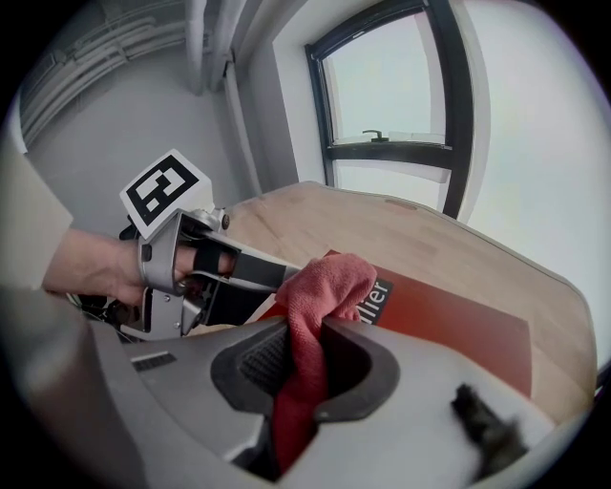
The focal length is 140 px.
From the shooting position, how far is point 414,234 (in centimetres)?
28.7

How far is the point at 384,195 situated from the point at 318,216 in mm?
297

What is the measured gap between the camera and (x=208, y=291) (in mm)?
116

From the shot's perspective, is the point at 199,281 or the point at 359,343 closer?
the point at 359,343

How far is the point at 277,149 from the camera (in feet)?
3.55

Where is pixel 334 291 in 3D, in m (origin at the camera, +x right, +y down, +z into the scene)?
(0.018, 0.034, 0.099)

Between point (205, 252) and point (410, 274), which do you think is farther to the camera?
point (410, 274)

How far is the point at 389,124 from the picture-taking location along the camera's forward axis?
61.3 centimetres

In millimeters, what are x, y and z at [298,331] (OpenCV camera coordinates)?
(-7, 55, 81)

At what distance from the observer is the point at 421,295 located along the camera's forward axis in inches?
4.40

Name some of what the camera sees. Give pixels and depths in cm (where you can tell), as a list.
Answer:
- cloth [325, 286]: 9.8 cm
- book [449, 321]

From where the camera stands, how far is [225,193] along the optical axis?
1.68 meters

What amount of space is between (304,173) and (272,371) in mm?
1133

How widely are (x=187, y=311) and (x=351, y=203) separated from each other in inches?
19.65

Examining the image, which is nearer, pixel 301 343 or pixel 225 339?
pixel 225 339

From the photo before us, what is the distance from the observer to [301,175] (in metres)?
1.02

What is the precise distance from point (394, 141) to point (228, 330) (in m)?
0.96

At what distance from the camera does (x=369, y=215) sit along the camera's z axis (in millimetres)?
394
